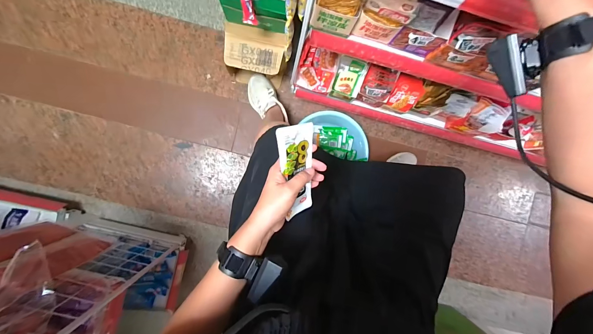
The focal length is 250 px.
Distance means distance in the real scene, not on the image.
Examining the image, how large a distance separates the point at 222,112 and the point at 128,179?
43.4 centimetres

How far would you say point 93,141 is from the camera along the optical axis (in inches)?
36.95

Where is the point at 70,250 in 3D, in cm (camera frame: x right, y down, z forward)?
(-46.2, 17.0, 51.4)

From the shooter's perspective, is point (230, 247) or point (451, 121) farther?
point (451, 121)

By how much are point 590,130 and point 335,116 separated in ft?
2.445

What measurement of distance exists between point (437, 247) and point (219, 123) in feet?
2.637

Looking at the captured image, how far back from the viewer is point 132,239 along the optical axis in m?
0.832

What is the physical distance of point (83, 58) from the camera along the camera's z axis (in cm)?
91.8

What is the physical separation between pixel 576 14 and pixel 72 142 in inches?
51.07

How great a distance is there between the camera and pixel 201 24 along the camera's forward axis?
951mm

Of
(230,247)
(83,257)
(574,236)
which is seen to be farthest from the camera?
(83,257)

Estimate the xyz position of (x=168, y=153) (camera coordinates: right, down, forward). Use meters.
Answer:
(-0.490, -0.053, 0.962)

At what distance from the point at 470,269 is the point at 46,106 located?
5.789 ft

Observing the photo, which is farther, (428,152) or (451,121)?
(428,152)

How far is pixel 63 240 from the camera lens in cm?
56.8

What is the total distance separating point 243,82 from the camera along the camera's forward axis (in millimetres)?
981

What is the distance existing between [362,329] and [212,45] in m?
1.010

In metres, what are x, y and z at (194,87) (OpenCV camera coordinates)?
(-0.390, -0.303, 0.963)

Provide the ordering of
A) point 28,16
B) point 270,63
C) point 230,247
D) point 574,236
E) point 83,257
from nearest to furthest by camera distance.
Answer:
point 574,236 < point 230,247 < point 83,257 < point 270,63 < point 28,16

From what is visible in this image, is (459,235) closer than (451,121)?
No

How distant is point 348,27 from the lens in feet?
1.847

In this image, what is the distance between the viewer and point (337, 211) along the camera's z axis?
2.158 feet

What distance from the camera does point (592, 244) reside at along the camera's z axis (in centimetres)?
21.7
